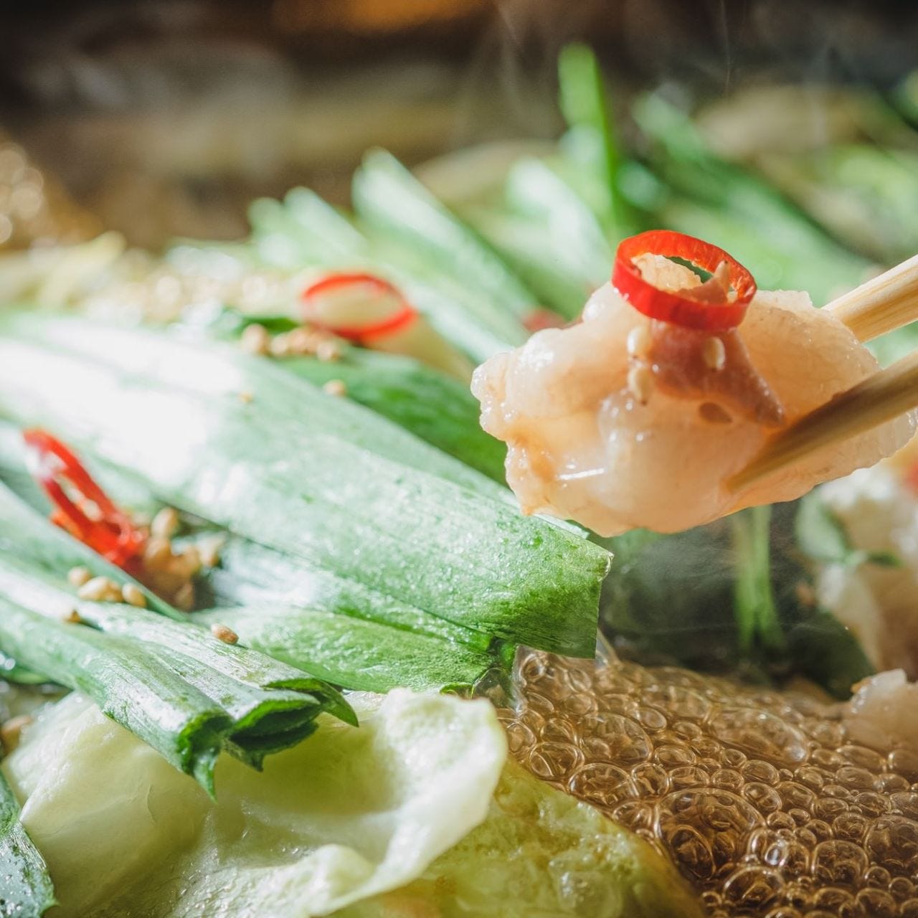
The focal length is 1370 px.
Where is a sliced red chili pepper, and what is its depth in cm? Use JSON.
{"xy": [680, 301], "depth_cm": 10.7}
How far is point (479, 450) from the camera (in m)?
0.151
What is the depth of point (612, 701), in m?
0.129
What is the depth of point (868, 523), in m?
0.157
